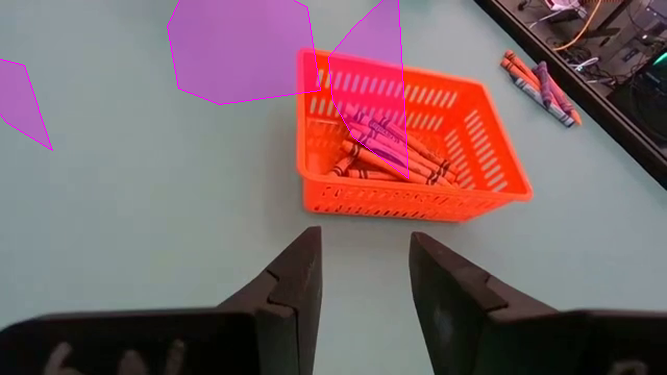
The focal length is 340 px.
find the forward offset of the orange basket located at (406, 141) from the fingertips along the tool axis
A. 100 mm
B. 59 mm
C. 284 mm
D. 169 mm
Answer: D.
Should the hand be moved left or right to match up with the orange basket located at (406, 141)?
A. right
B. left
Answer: A.
